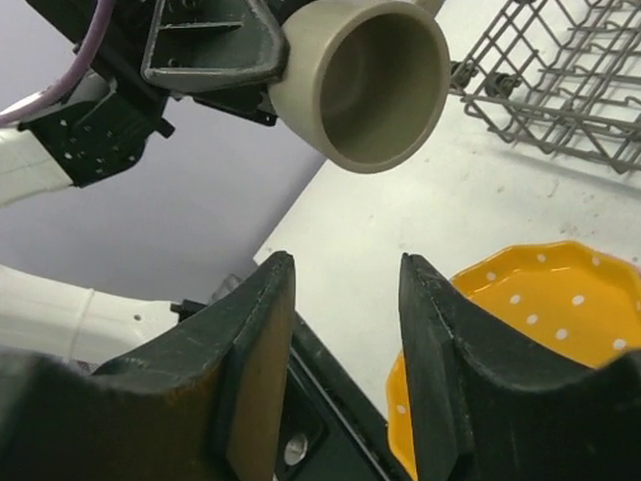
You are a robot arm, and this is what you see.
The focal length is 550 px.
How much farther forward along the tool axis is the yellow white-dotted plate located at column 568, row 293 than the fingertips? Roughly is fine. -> That'd be 11 centimeters.
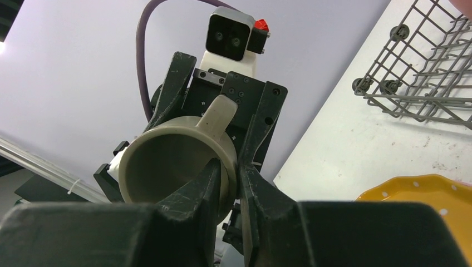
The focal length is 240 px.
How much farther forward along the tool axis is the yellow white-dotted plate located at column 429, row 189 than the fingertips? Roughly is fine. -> That'd be 5 centimeters.
